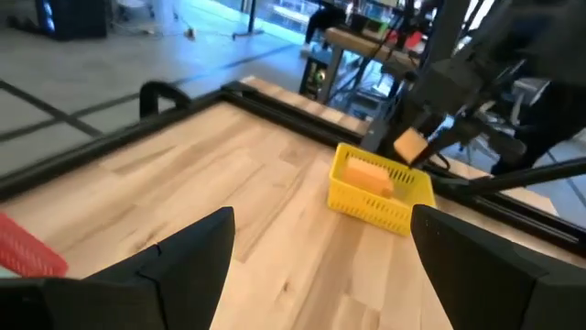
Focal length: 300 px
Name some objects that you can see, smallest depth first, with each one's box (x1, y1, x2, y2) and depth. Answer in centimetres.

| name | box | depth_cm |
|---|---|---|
| wooden workbench | [1, 104, 585, 330] | 34.2 |
| yellow plastic basket | [328, 143, 436, 236] | 48.6 |
| wooden workbench | [325, 28, 418, 69] | 164.7 |

